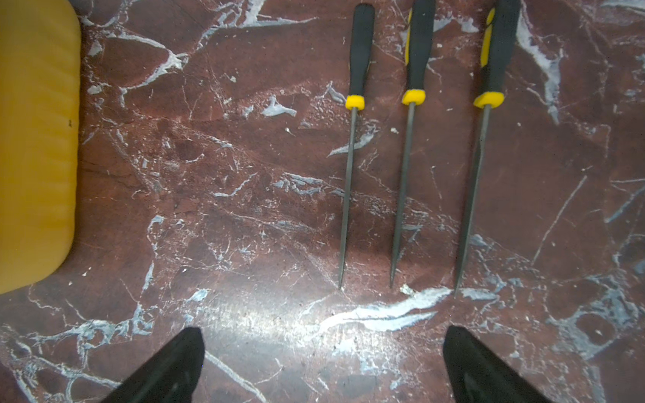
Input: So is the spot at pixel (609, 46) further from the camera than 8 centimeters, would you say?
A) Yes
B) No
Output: A)
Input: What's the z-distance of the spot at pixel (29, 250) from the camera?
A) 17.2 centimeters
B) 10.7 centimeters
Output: A)
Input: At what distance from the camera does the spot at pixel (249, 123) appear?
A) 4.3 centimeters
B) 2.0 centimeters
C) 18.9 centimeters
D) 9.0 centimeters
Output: C)
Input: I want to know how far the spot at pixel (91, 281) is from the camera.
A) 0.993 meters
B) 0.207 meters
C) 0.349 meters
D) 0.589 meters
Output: B)
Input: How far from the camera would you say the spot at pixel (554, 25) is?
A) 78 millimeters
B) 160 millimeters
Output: B)
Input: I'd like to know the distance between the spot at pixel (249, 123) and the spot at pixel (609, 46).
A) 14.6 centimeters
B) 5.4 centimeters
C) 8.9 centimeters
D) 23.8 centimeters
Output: D)
